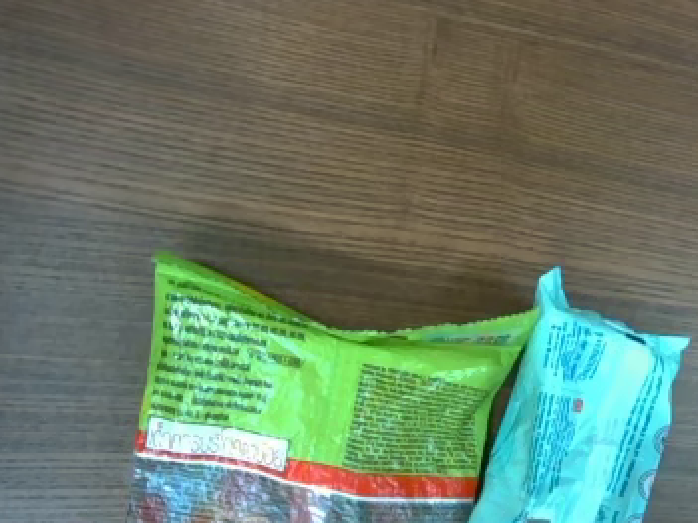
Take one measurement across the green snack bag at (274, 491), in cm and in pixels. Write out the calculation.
Physical size: about 12.1 cm
Opposite edges: (136, 471), (465, 519)
Apparent size = sqrt((465 - 136)^2 + (519 - 471)^2) = 332 px
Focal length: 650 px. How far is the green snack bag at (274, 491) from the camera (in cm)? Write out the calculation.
Depth = focal length * physical size / apparent size = 650 * 12.1 / 332 = 23.7 cm
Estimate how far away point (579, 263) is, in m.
0.286
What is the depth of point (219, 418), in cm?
22.7
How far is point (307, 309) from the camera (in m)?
0.256
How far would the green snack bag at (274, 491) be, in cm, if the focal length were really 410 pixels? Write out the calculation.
Depth = focal length * physical size / apparent size = 410 * 12.1 / 332 = 14.9 cm
